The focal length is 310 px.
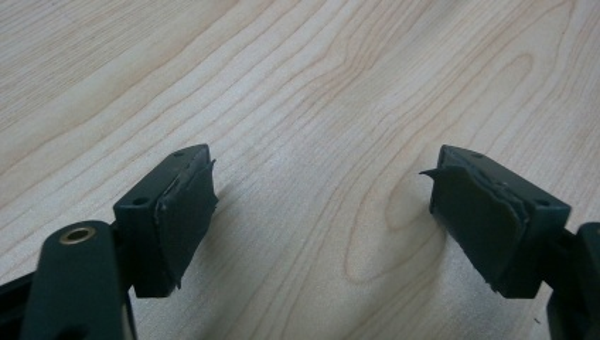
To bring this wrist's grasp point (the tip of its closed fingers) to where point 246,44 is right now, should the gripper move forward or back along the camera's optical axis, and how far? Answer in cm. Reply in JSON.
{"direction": "forward", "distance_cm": 2.4}

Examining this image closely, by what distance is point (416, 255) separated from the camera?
97 mm

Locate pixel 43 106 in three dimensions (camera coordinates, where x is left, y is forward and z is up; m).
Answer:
(0.103, 0.122, 0.025)

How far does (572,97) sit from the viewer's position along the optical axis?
4.87 inches

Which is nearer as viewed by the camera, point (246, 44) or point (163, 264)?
point (163, 264)

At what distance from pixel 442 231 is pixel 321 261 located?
0.041m

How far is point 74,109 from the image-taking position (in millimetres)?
121

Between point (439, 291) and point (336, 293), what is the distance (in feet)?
0.103

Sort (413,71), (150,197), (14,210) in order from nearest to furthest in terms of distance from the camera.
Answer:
(150,197) → (14,210) → (413,71)

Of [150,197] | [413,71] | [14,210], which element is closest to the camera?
[150,197]

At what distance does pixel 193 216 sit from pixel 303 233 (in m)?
0.037

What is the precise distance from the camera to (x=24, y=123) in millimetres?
118

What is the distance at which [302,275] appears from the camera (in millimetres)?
95

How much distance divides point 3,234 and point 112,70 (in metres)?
0.072

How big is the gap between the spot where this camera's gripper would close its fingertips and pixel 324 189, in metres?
0.007

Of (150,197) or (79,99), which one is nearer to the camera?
(150,197)

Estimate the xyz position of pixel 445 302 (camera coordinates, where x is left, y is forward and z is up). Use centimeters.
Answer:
(-4.3, 9.2, -4.0)

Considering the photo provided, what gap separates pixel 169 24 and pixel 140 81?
0.034m

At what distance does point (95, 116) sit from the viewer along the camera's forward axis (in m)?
0.120

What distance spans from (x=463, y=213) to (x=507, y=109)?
6.9cm

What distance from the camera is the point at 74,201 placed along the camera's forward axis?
10.5cm

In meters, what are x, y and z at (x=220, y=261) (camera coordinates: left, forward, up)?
(0.025, 0.097, -0.029)

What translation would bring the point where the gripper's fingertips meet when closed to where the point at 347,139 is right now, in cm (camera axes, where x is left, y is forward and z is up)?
(-0.8, 0.4, 1.3)

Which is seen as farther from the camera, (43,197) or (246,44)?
(246,44)

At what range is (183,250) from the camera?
2.87 inches

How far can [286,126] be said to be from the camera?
11.7 cm

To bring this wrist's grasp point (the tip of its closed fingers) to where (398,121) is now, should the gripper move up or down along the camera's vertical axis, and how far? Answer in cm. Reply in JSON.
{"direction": "up", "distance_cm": 2.1}
